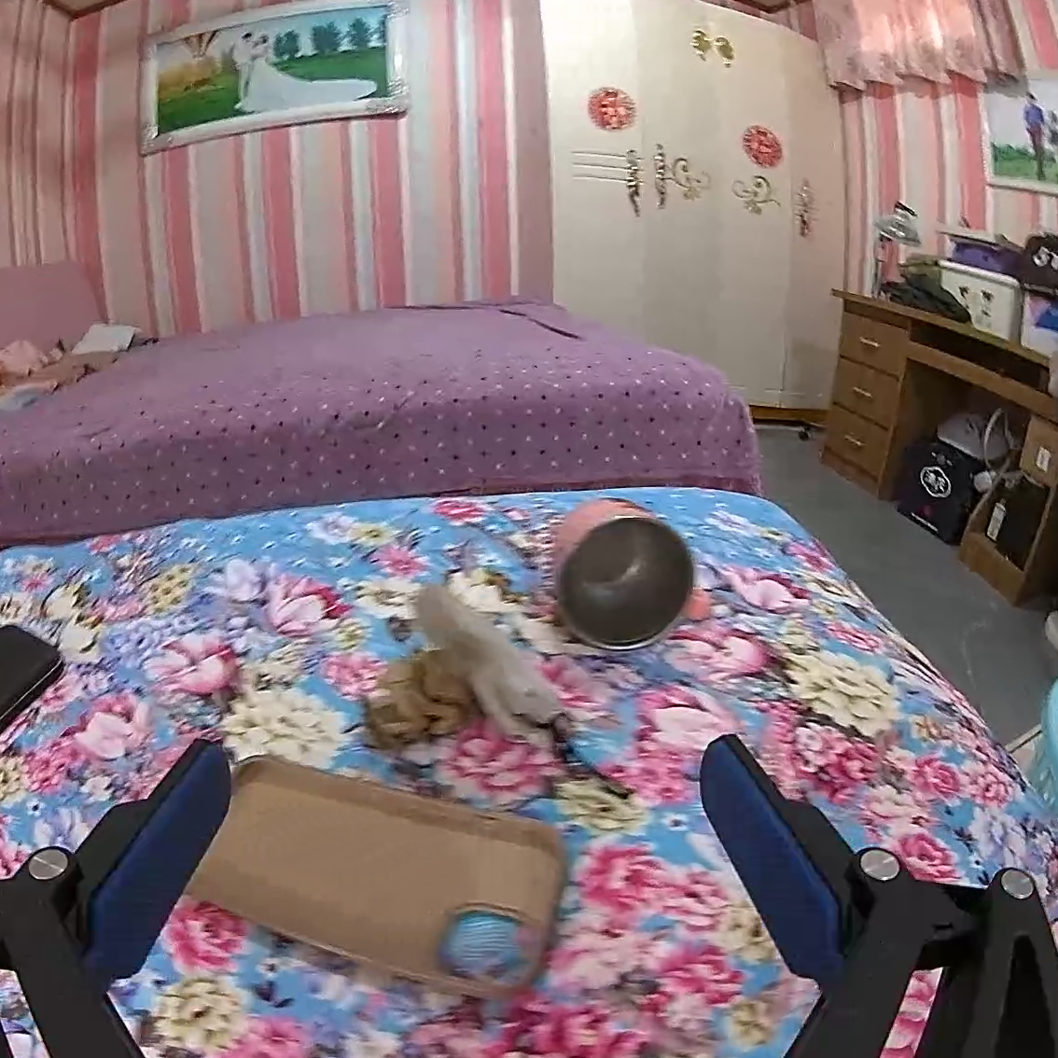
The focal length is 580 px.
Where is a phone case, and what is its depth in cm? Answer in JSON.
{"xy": [388, 891], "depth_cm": 19.2}
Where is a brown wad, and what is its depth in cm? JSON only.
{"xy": [418, 704], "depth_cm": 25.2}
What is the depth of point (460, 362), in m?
1.05
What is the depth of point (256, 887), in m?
0.19
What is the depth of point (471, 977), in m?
0.16
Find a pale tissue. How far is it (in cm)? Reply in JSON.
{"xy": [491, 658], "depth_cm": 23.9}
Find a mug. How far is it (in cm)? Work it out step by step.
Position in the image: (626, 583)
Edges: (556, 597), (686, 545)
Span in pixels = √((686 − 556)² + (597 − 545)²) = 140 px
True span ≈ 7.6 cm
Distance from the camera = focal length × true span / span in pixels = 580 × 7.6 / 140 = 31.5 cm
